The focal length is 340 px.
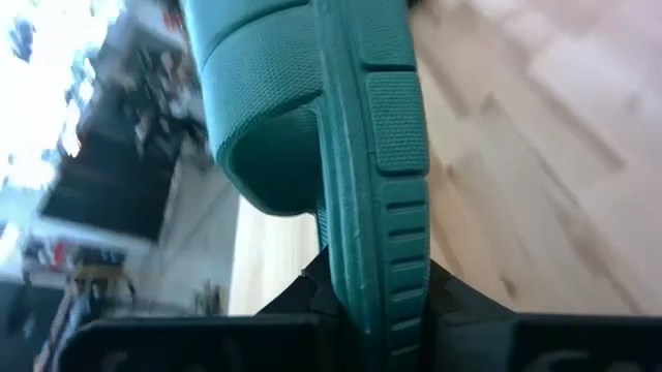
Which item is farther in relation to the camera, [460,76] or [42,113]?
[42,113]

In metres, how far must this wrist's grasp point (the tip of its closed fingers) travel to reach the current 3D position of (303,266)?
0.208

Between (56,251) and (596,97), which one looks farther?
(56,251)

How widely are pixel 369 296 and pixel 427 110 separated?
434 millimetres

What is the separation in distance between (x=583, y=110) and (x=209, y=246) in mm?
3448

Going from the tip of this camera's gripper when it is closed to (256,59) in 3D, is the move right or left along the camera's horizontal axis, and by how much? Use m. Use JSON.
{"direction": "left", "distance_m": 0.027}

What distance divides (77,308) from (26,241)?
8.240 ft

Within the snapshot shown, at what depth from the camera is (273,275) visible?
344 millimetres

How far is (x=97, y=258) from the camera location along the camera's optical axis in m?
4.375

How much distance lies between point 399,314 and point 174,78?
5.008 meters

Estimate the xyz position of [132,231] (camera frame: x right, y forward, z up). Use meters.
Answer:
(-2.769, 4.577, -0.590)

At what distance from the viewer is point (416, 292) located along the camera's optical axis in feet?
0.214

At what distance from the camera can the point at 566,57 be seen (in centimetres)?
32.9

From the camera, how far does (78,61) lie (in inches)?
153.38

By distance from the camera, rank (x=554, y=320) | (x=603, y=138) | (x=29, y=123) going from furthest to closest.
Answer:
1. (x=29, y=123)
2. (x=603, y=138)
3. (x=554, y=320)

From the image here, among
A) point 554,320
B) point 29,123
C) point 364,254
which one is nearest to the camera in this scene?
point 554,320

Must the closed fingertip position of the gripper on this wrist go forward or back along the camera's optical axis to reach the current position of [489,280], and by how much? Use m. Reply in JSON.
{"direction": "forward", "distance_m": 0.206}

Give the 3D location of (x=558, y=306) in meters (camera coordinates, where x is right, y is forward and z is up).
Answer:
(0.179, 0.265, -0.094)

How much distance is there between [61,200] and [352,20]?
5.318 meters

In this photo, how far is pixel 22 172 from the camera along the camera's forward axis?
3.928m

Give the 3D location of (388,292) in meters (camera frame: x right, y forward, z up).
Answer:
(0.010, 0.064, -0.020)

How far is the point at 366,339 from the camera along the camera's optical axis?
0.064m

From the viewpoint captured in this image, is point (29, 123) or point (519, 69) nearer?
point (519, 69)

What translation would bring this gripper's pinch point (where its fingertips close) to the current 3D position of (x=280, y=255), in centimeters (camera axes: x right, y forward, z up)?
(-6.5, 23.6, -5.0)

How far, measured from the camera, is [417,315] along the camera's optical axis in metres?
0.066

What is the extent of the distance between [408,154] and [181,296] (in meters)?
3.907

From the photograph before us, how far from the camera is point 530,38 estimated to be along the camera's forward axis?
1.213 feet
